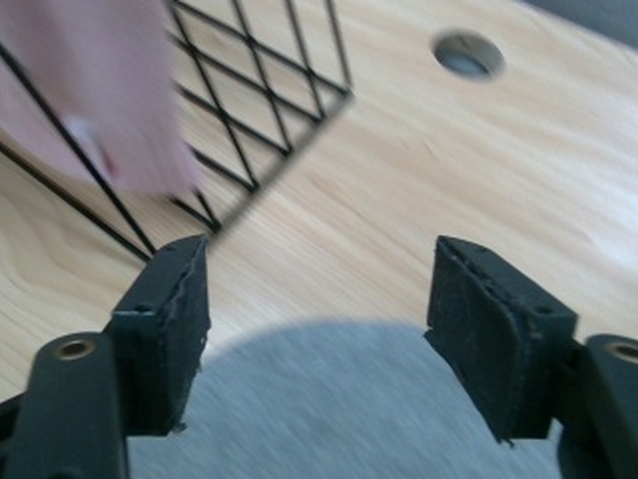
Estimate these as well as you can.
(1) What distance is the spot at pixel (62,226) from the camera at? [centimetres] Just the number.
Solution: 20.2
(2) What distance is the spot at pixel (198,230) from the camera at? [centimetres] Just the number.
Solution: 21.1
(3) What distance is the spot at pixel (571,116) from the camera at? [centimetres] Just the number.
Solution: 28.9
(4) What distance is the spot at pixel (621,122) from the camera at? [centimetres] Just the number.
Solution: 29.2
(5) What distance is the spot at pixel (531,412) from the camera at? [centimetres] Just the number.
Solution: 7.0
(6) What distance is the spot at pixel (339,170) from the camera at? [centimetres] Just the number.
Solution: 24.2
